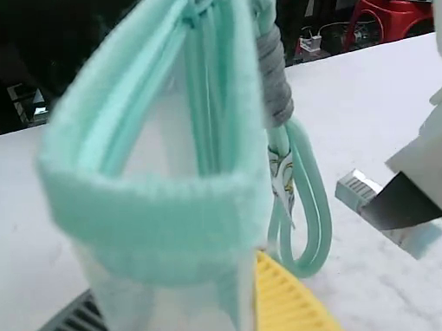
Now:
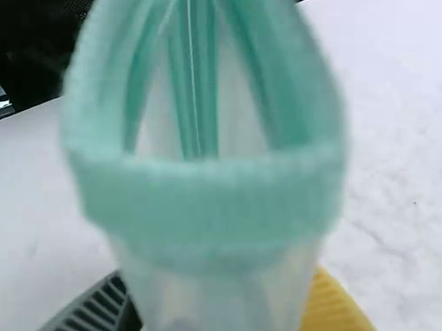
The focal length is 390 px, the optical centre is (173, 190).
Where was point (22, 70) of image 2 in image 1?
[62, 80]
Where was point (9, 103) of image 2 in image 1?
[44, 110]
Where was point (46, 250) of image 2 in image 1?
[67, 258]
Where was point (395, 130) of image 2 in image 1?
hidden
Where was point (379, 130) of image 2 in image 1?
hidden
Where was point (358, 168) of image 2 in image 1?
hidden
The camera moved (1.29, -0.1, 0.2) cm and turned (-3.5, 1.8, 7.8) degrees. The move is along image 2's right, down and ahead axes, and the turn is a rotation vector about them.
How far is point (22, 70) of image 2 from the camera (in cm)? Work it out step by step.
Match in image 1: (62, 80)
Lens distortion: small
Without the rotation = (62, 80) rotated by (3.5, -1.8, -7.8) degrees = (30, 70)
Disparity in x = 30 − 22 = 8 px, too small to triangulate
Estimated depth ≈ 58.4 cm
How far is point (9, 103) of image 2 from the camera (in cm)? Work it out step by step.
Match in image 1: (44, 110)
Lens distortion: small
Without the rotation = (44, 110) rotated by (3.5, -1.8, -7.8) degrees = (17, 104)
Disparity in x = 17 − 9 = 8 px, too small to triangulate
Estimated depth ≈ 66.9 cm
